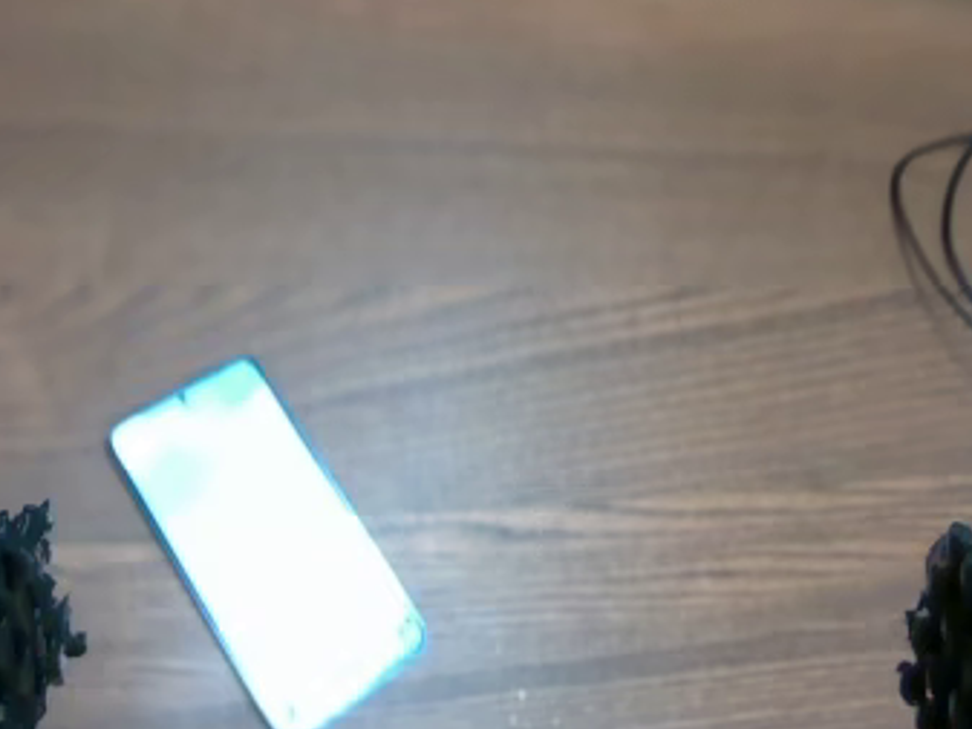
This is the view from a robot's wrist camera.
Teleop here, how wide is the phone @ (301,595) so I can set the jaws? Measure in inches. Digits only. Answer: 2.9
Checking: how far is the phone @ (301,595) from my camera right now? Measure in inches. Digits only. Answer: 16.2
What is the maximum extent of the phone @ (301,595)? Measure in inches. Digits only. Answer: 6.2
